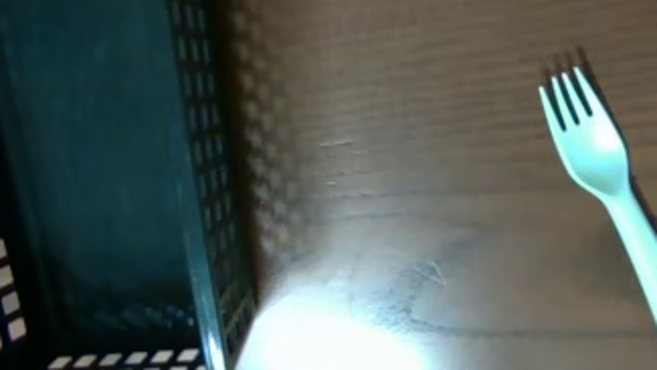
<question>Kindly provide the distance between the surface at <83, 308> and the surface at <453, 41>.</question>
<answer>approximately 0.211 m</answer>
<question>please estimate depth for the surface at <15, 346></question>
<answer>approximately 0.301 m</answer>
<question>Report the depth value at the surface at <362, 41>.</question>
<answer>approximately 0.282 m</answer>
